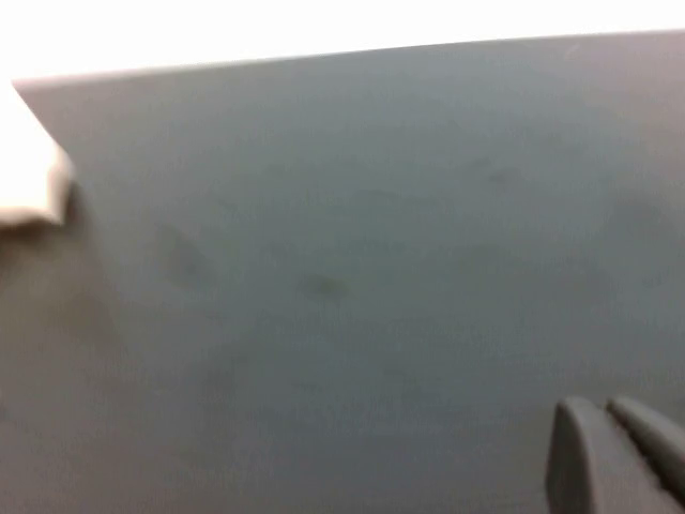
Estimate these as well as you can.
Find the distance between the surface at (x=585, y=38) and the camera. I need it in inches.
22.9 inches

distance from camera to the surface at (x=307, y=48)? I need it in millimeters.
589 millimeters

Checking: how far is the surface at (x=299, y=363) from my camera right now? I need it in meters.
0.321 meters

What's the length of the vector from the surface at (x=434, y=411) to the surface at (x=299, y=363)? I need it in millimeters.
70 millimeters

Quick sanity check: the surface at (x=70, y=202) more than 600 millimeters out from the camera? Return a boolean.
false

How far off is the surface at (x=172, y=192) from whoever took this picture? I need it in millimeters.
434 millimeters

